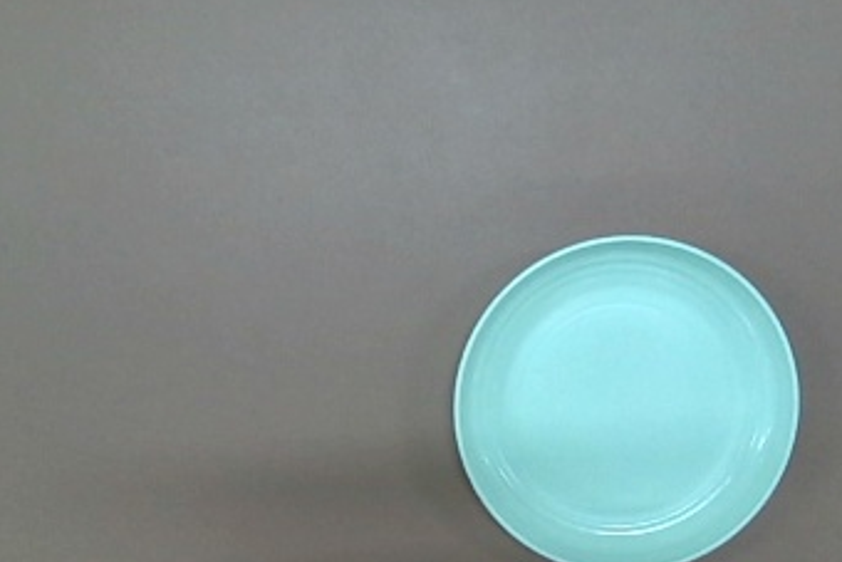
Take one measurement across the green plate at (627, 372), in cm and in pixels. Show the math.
True size ≈ 19.7 cm
Edge pixels: (454, 404), (798, 404)
Apparent size = 798 − 454 = 344 px
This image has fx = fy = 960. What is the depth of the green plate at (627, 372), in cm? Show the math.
Distance from the camera = focal length × true size / apparent size = 960 × 19.7 / 344 = 55.0 cm
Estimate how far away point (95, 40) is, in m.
0.550
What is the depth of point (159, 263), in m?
0.567
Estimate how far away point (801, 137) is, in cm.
55.3
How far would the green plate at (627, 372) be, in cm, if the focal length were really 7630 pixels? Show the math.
Distance from the camera = focal length × true size / apparent size = 7630 × 19.7 / 344 = 437.0 cm
